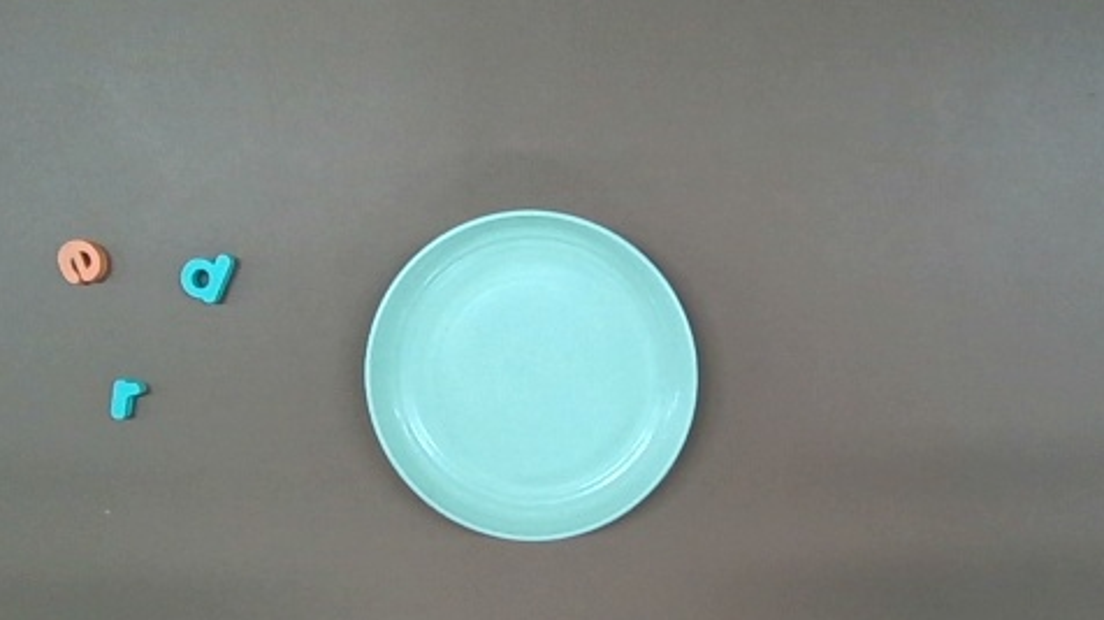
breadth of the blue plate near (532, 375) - 0.198 meters
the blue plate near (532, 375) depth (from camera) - 0.559 meters
